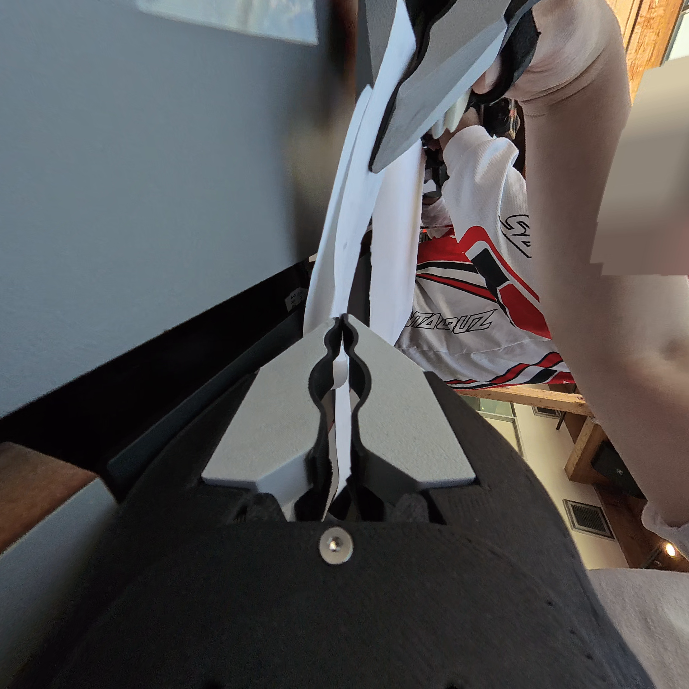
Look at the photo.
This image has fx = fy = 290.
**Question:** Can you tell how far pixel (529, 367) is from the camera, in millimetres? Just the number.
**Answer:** 586

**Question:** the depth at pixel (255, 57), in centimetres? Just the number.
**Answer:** 8.9

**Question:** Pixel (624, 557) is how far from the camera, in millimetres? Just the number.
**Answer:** 3238

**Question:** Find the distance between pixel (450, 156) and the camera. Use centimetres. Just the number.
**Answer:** 42.9

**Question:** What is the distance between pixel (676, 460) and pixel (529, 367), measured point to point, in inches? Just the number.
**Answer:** 13.5

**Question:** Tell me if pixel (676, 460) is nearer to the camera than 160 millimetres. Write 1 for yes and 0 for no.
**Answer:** 0

